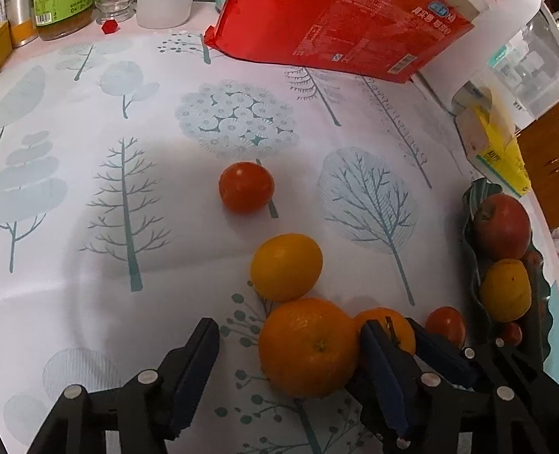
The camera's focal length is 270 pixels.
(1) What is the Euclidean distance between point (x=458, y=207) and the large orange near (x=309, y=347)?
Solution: Around 23.8 cm, point to point.
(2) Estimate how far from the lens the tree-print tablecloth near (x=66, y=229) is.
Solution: 11.4 cm from the camera.
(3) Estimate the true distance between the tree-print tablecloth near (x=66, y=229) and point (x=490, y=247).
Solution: Roughly 30.9 cm.
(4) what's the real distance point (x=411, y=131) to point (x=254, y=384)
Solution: roughly 28.7 cm
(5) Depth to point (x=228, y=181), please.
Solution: That's 13.5 cm.
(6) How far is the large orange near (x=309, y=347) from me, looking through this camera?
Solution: Roughly 9.9 cm from the viewpoint.
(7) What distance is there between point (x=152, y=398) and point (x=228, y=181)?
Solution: Roughly 10.4 cm.
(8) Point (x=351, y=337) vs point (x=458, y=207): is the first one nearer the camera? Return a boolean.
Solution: true
